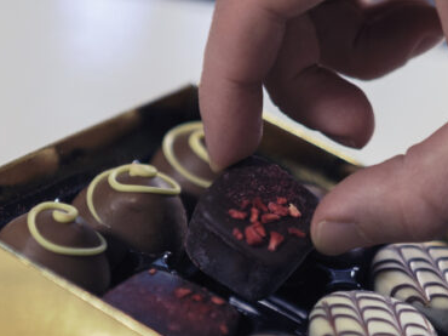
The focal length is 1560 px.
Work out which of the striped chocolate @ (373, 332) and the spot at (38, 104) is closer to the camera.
Going with the striped chocolate @ (373, 332).
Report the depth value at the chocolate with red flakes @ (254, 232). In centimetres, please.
That's 38.6 centimetres.
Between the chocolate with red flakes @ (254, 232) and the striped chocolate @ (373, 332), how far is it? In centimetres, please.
Around 4.0 centimetres.
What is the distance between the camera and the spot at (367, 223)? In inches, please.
About 14.3 inches.
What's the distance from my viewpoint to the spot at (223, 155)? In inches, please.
It's 16.2 inches away.
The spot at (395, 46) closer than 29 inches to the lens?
yep
